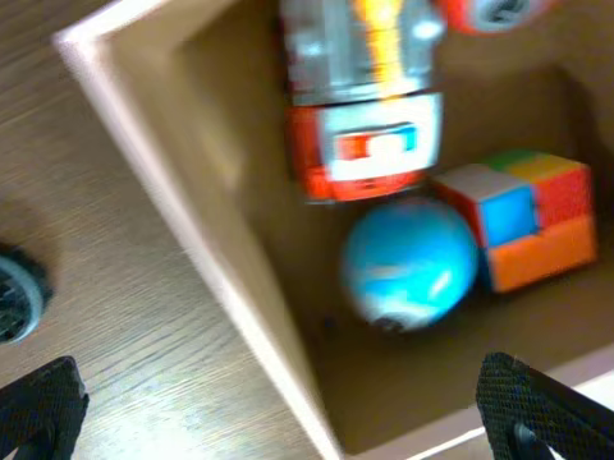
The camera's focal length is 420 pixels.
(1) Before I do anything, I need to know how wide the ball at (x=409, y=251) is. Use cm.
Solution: Around 6.2 cm, I'd say.
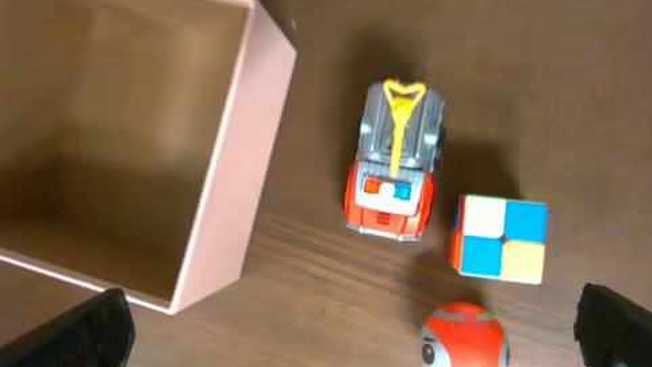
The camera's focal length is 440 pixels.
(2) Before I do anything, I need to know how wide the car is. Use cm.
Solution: Around 5.1 cm, I'd say.
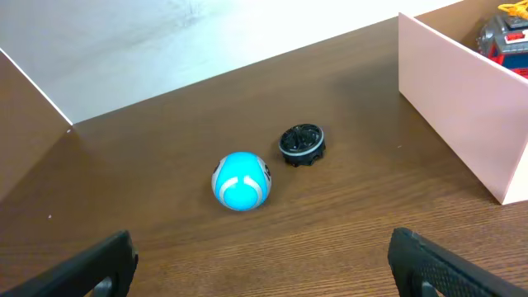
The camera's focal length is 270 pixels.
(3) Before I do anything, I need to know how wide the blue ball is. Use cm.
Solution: Around 5.7 cm, I'd say.
